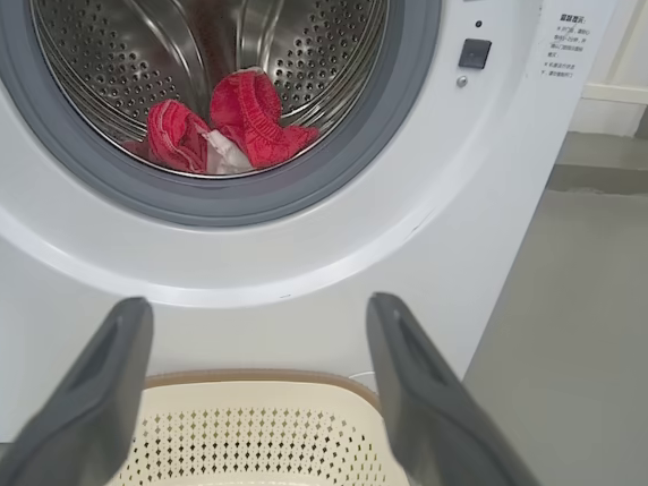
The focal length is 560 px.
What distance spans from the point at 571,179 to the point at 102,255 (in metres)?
1.373

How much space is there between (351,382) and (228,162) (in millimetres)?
264

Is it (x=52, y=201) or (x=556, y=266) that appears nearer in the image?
(x=52, y=201)

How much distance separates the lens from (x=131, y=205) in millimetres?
472

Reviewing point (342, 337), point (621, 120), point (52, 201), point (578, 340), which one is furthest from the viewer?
point (621, 120)

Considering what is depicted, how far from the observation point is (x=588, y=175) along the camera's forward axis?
1.549 metres

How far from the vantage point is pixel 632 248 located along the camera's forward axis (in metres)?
1.316

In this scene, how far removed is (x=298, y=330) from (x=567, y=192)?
121.3cm

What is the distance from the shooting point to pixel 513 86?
47.2cm

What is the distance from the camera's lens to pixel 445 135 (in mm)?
499

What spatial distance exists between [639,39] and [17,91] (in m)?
1.646

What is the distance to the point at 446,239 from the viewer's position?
536 millimetres

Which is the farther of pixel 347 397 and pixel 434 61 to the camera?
pixel 347 397

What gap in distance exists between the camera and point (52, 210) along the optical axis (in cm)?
46.0

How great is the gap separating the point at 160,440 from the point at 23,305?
209 mm

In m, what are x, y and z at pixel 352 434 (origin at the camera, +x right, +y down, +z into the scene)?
(0.031, 0.210, 0.595)

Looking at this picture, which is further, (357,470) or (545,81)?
(357,470)

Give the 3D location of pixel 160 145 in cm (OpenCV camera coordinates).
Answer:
(-15.8, -9.4, 52.2)

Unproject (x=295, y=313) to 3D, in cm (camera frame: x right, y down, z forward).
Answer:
(-2.9, 7.2, 54.9)

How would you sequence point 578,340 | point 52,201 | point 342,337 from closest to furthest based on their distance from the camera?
point 52,201
point 342,337
point 578,340

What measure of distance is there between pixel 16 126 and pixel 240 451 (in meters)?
0.415

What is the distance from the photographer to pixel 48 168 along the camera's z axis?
441 mm

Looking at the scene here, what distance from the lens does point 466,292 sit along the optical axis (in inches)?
22.75
